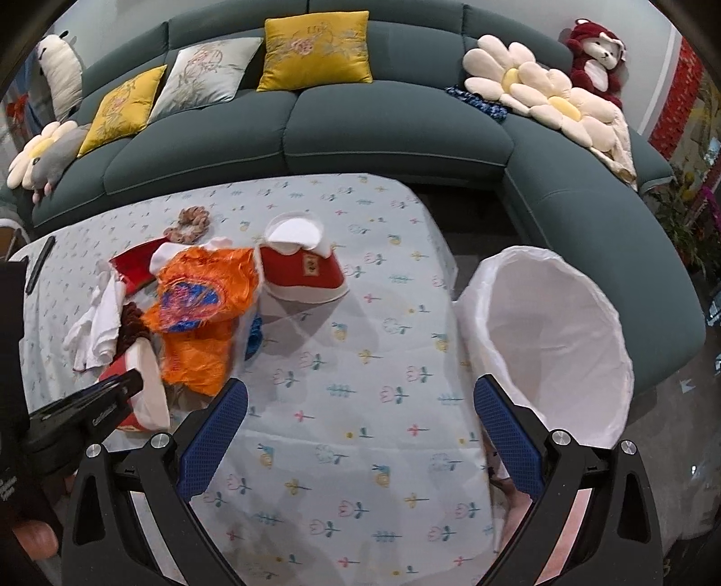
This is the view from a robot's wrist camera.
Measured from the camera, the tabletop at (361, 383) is 9.4 in away.
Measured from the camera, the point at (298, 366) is 9.6 in away.
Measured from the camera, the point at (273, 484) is 7.3 in away.
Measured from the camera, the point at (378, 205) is 14.3 in away.
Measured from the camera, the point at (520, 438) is 2.8 in away.
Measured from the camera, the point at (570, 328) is 13.0 in away.
